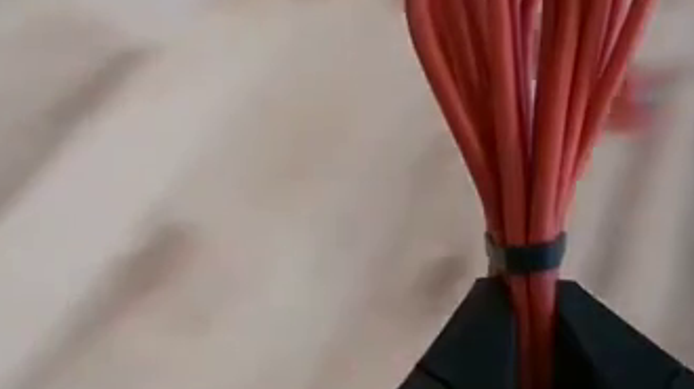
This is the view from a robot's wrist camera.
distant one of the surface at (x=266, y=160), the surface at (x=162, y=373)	The surface at (x=266, y=160).
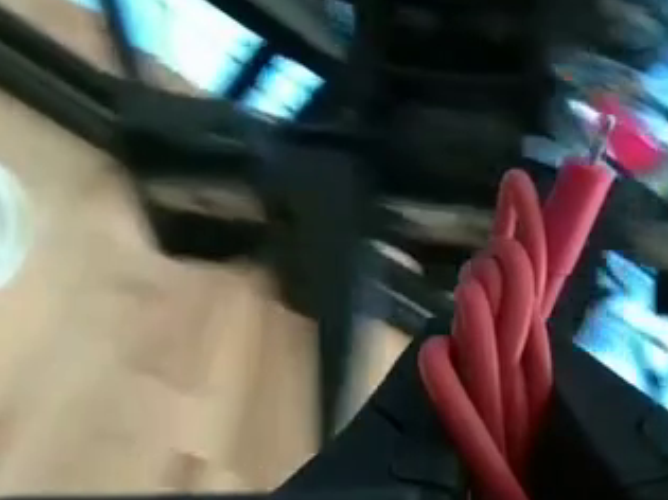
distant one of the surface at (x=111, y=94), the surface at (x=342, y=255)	The surface at (x=111, y=94).
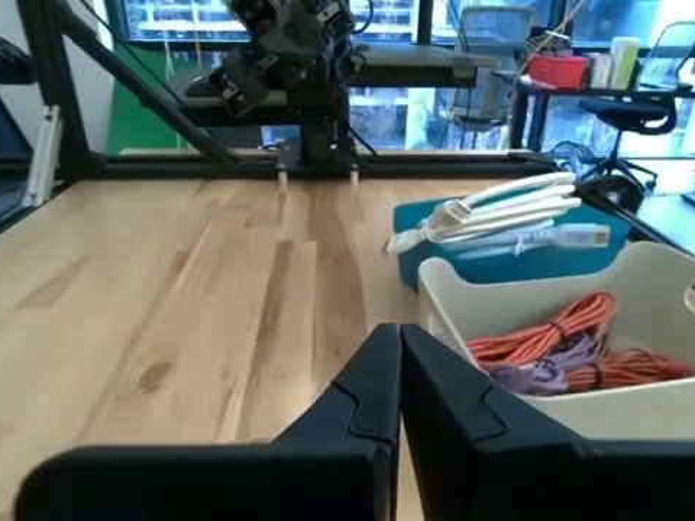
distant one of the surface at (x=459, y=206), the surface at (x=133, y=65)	The surface at (x=133, y=65).
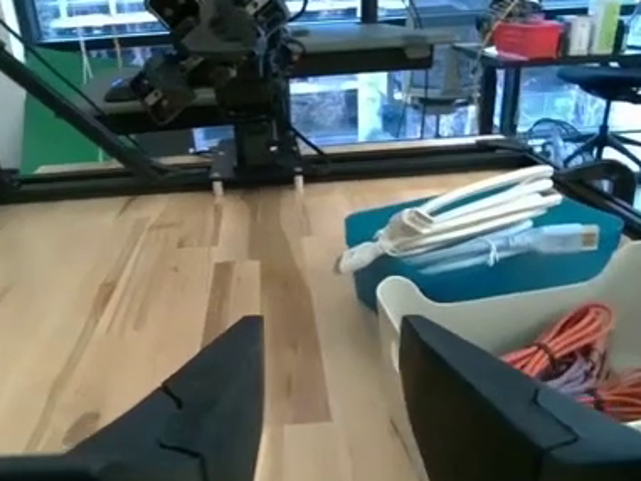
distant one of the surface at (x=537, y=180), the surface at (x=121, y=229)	The surface at (x=121, y=229).
